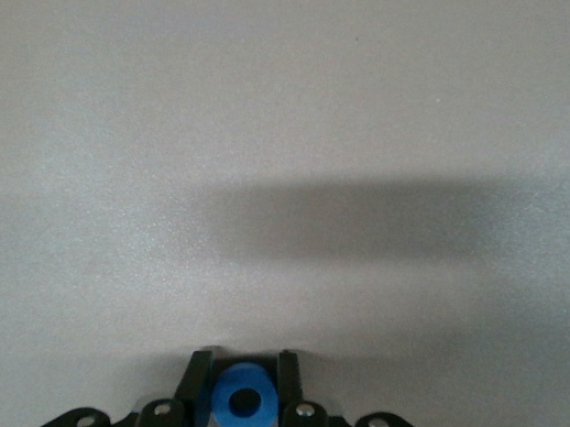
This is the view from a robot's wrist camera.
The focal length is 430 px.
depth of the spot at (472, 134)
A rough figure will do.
roughly 158 mm
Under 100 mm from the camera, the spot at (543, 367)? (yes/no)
no
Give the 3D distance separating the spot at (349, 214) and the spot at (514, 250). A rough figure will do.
roughly 61 mm
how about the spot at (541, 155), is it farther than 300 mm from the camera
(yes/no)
no
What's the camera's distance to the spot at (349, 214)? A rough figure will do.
roughly 159 mm
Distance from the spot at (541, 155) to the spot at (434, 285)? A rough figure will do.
roughly 61 mm
